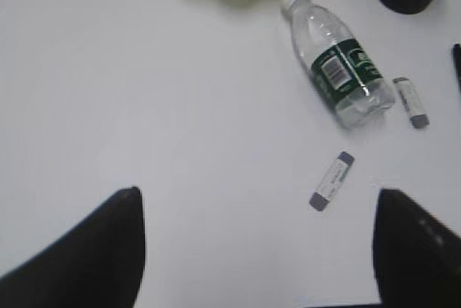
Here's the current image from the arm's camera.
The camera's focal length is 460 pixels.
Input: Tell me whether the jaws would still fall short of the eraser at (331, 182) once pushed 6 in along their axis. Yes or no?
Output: Yes
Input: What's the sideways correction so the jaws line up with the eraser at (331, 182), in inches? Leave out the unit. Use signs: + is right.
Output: +3.1
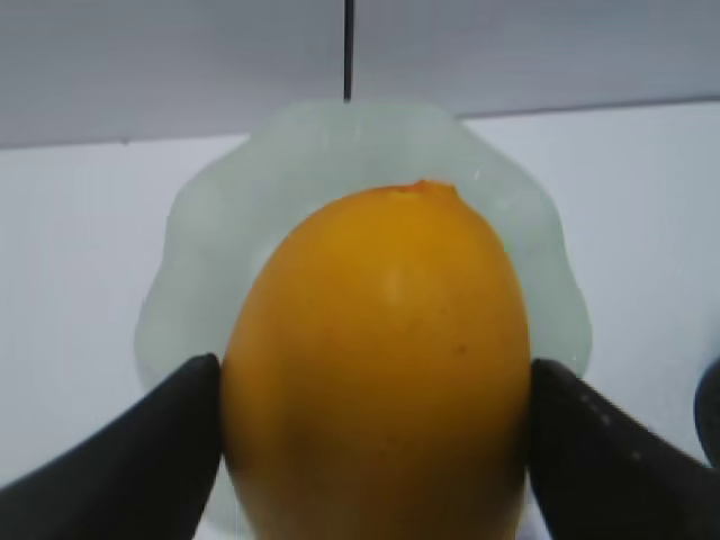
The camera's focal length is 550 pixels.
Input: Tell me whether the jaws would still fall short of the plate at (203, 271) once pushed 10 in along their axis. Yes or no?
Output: No
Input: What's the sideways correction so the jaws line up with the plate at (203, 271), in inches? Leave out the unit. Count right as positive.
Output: -3.2
